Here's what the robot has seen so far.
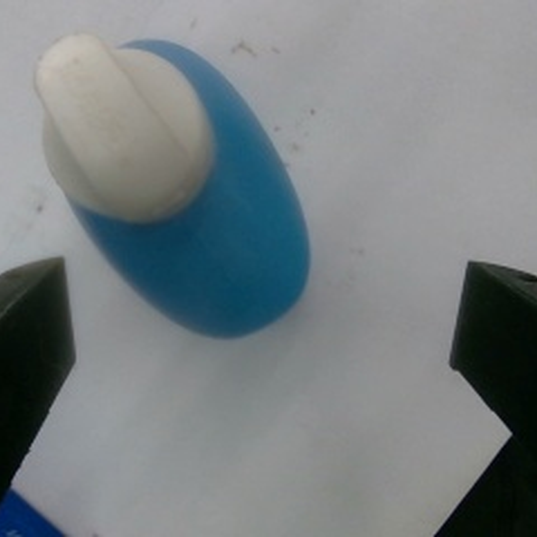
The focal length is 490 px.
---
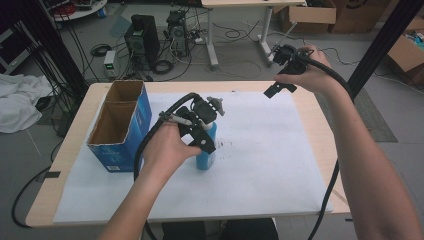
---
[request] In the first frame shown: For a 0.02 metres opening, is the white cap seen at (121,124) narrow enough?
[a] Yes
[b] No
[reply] b
